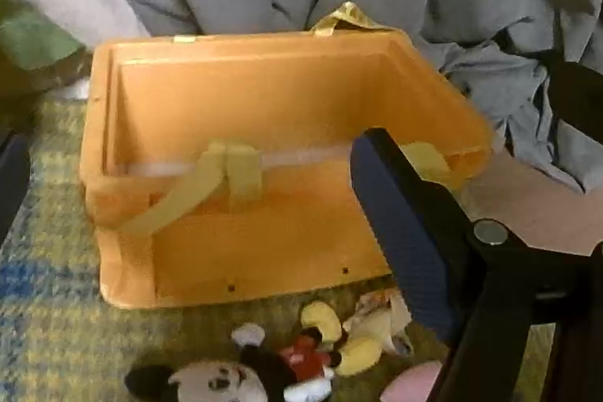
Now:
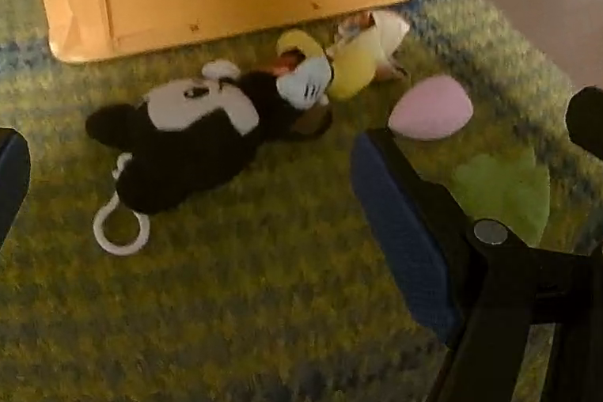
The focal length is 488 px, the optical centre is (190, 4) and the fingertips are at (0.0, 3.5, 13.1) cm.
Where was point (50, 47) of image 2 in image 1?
[100, 284]
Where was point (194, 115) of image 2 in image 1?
out of view
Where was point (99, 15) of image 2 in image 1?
[146, 271]
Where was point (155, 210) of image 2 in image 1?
out of view
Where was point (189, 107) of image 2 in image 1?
[211, 397]
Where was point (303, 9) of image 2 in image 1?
[334, 274]
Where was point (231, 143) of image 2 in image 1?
out of view
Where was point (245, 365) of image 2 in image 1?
out of view
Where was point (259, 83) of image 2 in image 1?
[274, 365]
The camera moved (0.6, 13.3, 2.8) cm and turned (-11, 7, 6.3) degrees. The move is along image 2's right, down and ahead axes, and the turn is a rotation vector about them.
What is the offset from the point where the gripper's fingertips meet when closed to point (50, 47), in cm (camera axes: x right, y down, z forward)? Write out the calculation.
Match in image 1: (100, 284)
Lens distortion: too large to triangulate
Estimated depth ≈ 32.7 cm
Right of the camera ≈ -9.7 cm
Down from the camera ≈ 2.9 cm
From the fingertips = (right, down, depth) − fingertips = (-9.7, 2.9, 32.7) − (0.0, 3.5, 13.1) = (-9.7, -0.6, 19.6) cm
Between the fingers? no
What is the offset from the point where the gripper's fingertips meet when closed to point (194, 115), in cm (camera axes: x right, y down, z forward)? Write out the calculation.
Match in image 1: out of view, so can't triangulate
Estimated depth ≈ 22.4 cm
Right of the camera = (x − centre x) × depth ÷ focal length = (194 − 190) × 22.4 ÷ 488 = 0.2 cm
Down from the camera = (y − centre y) × depth ÷ focal length = (115 − 4) × 22.4 ÷ 488 = 5.1 cm
From the fingertips = (right, down, depth) − fingertips = (0.2, 5.1, 22.4) − (0.0, 3.5, 13.1) = (0.2, 1.6, 9.3) cm
Between the fingers? no
